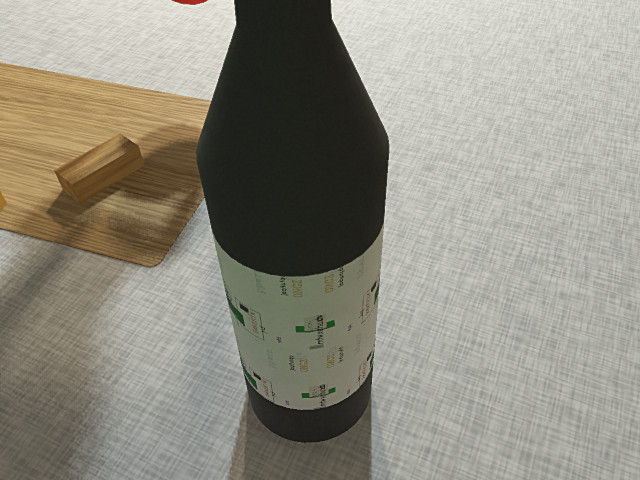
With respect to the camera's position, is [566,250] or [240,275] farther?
[566,250]

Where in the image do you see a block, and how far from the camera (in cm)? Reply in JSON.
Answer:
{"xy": [99, 168], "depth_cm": 48.7}

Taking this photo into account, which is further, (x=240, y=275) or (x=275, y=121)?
(x=240, y=275)

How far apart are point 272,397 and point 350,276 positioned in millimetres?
104

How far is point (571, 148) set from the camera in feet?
1.72

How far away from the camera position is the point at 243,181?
0.21m

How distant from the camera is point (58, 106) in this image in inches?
23.03

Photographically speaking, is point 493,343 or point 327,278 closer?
point 327,278

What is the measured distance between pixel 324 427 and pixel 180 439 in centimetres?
8.6

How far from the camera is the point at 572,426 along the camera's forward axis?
35.3 cm

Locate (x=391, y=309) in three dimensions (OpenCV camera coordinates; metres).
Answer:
(0.049, 0.047, 0.413)

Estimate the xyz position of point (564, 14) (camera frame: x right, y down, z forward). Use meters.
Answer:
(0.276, -0.255, 0.687)

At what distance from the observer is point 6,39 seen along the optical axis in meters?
0.68

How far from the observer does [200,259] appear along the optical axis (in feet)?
1.47

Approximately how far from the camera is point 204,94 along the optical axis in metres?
0.59

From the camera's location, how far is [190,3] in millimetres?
517

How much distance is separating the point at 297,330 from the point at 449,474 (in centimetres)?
13.9

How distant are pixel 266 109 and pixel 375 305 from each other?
128mm
